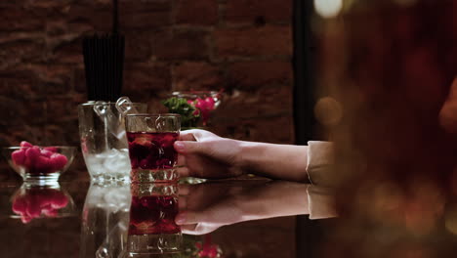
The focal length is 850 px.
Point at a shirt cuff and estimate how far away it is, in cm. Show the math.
Position in the image: (320, 162)
Opposite edges: (319, 142), (322, 186)
Size in pixels = √((322 − 319)² + (186 − 142)²) = 44 px
Actual size ≈ 6.1 cm
Depth = focal length × actual size / size in pixels = 850 × 6.1 / 44 = 117.8 cm
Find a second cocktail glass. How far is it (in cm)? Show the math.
Position in the image: (152, 147)
Opposite edges: (152, 114), (153, 181)
Size in pixels = √((153 − 152)² + (181 − 114)²) = 67 px
Actual size ≈ 9.4 cm
Depth = focal length × actual size / size in pixels = 850 × 9.4 / 67 = 119.3 cm
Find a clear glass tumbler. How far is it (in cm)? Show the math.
Position in the image: (104, 140)
Opposite edges: (100, 103), (108, 180)
Size in pixels = √((108 − 100)² + (180 − 103)²) = 77 px
Actual size ≈ 12.1 cm
Depth = focal length × actual size / size in pixels = 850 × 12.1 / 77 = 133.6 cm
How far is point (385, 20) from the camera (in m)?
0.49
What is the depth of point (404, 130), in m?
0.49
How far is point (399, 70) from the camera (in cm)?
49.0
